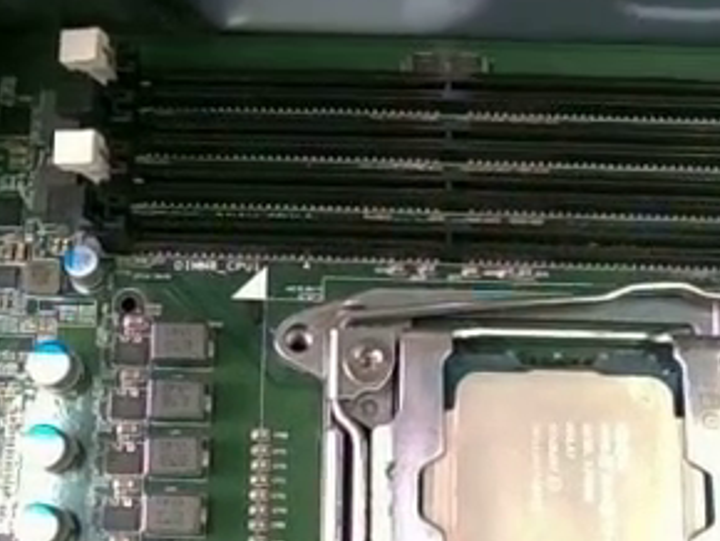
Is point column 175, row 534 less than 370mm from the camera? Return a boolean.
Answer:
True
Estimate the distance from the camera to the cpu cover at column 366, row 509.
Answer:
Approximately 170mm
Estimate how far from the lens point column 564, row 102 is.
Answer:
Approximately 197mm
